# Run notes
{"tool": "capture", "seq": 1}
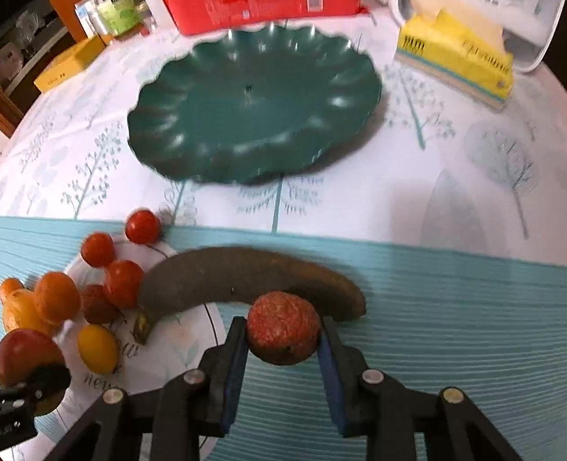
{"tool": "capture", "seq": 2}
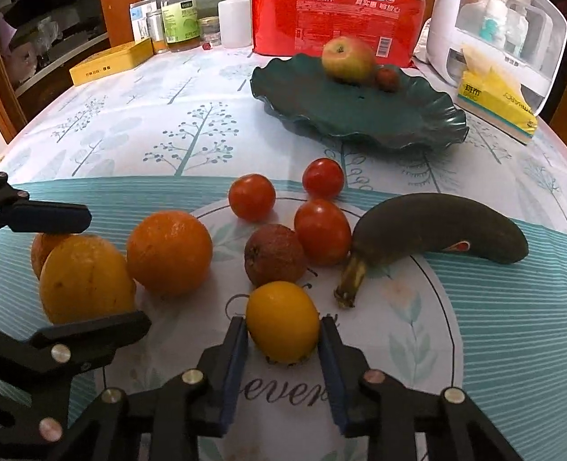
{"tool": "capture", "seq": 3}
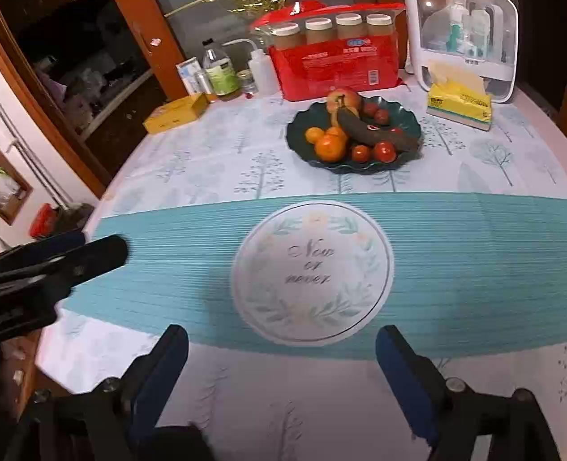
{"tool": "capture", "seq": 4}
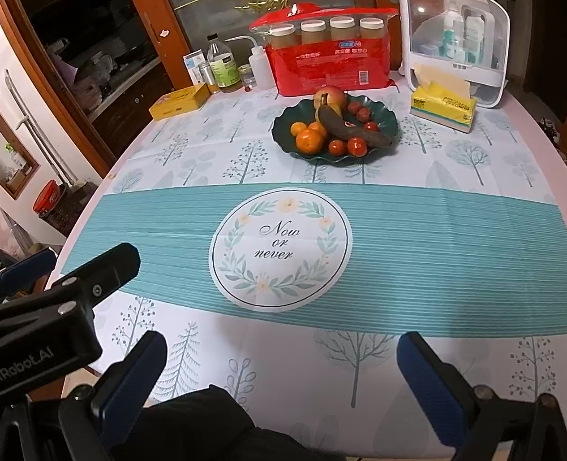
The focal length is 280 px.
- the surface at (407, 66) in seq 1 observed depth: 25 cm
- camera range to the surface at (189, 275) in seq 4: 38 cm
